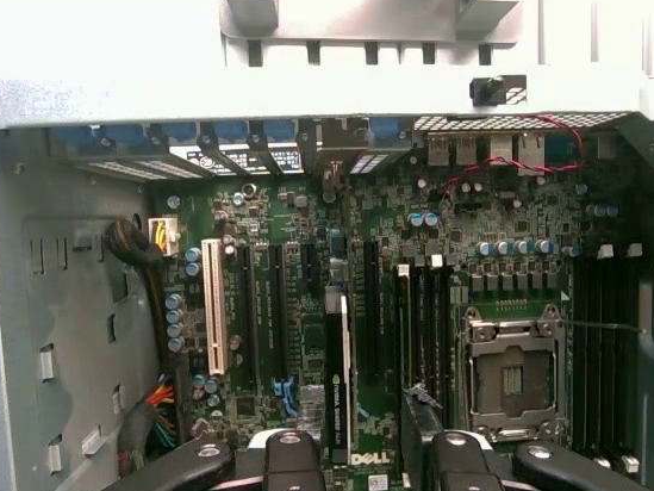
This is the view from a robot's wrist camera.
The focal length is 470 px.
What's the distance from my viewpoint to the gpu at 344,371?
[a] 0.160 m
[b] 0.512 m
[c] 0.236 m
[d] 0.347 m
c
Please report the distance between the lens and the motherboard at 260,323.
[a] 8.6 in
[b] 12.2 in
b
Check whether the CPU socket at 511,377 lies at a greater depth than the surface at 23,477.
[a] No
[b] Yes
b
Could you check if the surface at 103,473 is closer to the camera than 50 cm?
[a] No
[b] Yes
b
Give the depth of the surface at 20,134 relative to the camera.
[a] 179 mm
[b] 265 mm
a
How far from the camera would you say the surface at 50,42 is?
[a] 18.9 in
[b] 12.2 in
b
